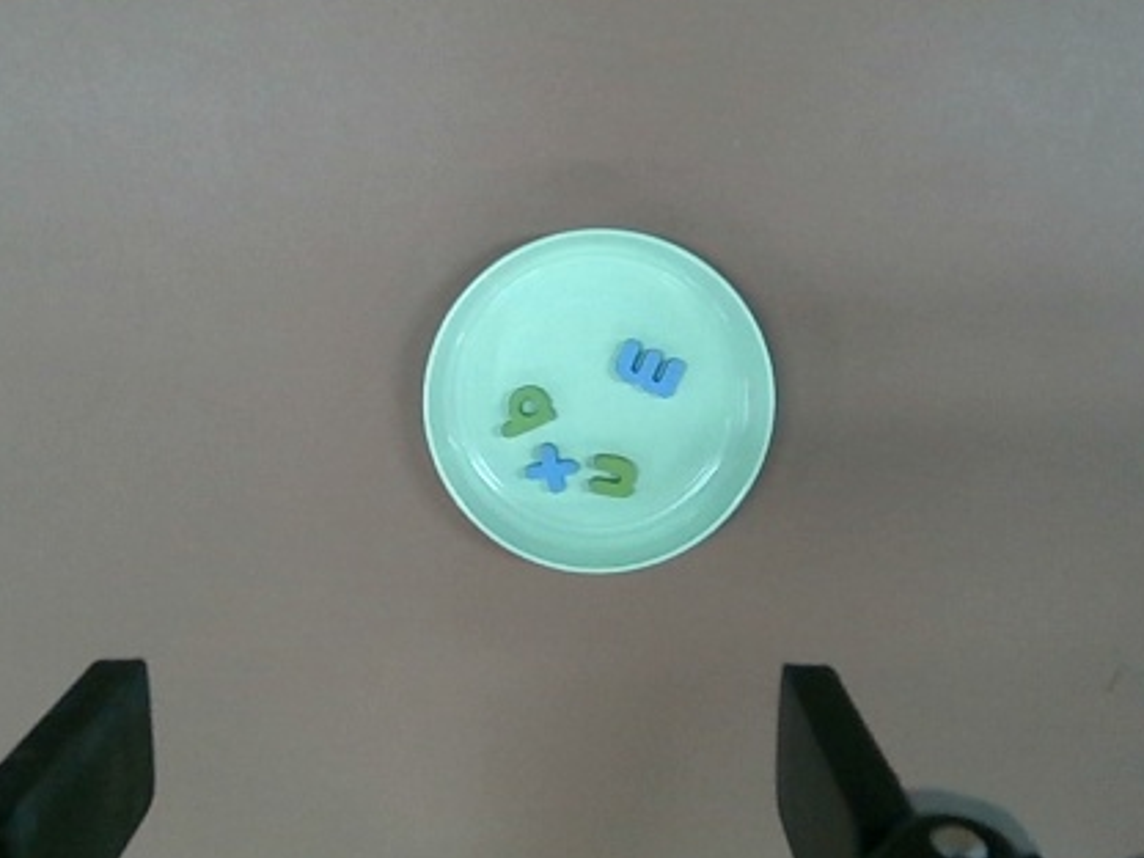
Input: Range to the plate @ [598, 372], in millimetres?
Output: 626
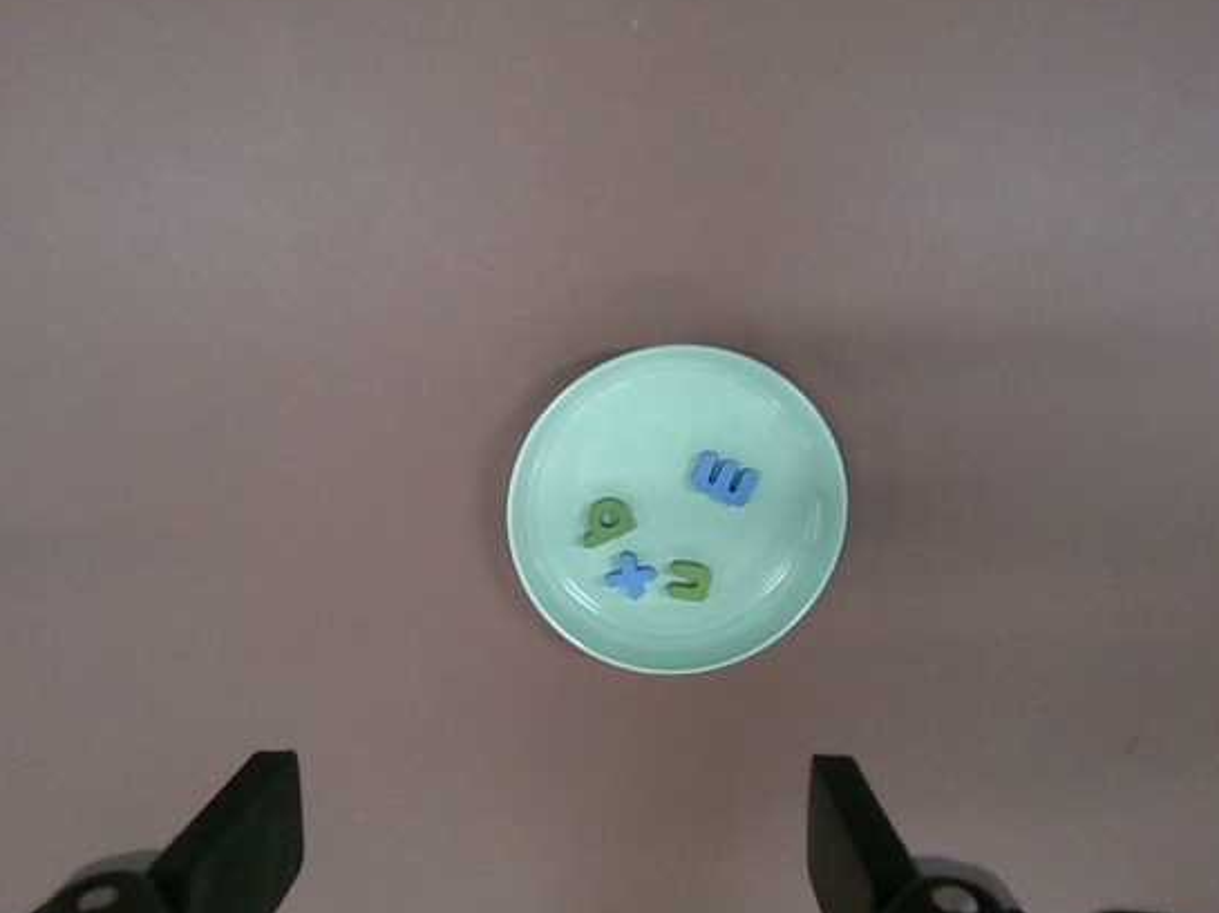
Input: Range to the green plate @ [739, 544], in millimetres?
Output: 538
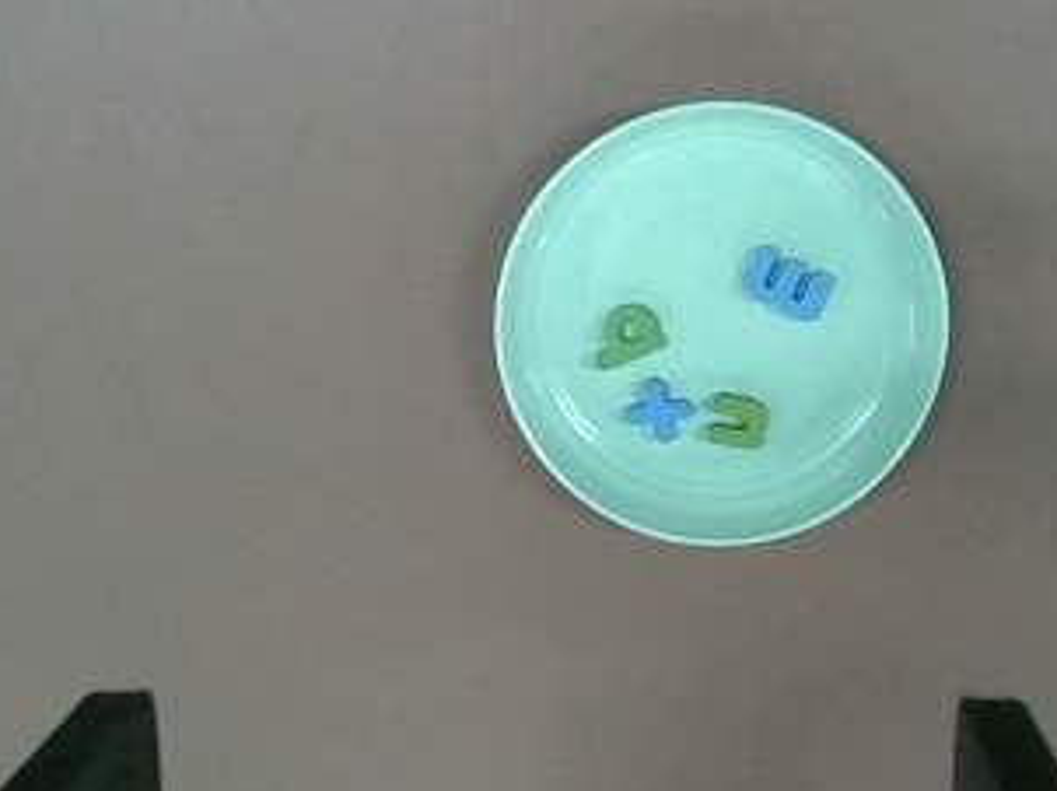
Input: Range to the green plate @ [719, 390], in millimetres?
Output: 624
